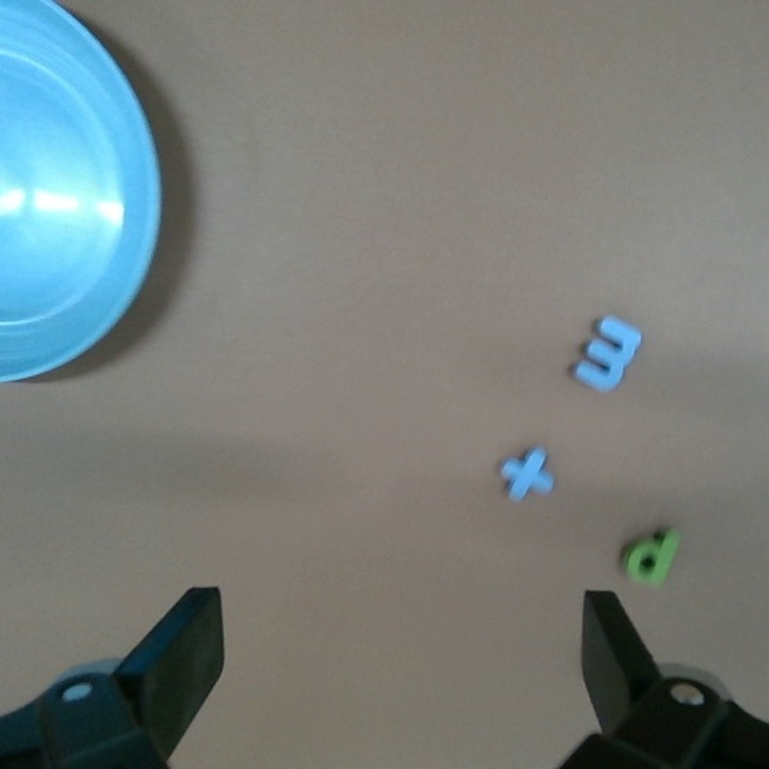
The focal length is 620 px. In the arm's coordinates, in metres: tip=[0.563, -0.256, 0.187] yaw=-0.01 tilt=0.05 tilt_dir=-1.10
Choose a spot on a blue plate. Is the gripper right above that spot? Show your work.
Blue plate: pixel (42, 185)
Spot straight below the gripper: (415, 457)
Gap right in the picture ~ -0.194 m
Gap up in the picture ~ 0.152 m
Picture right, in the arm's axes = (cos(yaw), sin(yaw)) = (cos(-0.01), sin(-0.01)) = (1.000, -0.010)
Picture up, in the arm's axes = (-sin(yaw), cos(yaw)) = (0.010, 1.000)
Move = gap right * picture right + gap up * picture up = -0.194 * (1.000, -0.010) + 0.152 * (0.010, 1.000) = (-0.192, 0.154) m
Target = tip + move = (0.563, -0.256) + (-0.192, 0.154) = (0.371, -0.102) m
Length of the move = sqrt((-0.192)**2 + 0.154**2) = 0.246 m
Lined up (within 0.02 m)? 0.246 >= 0.02, so no
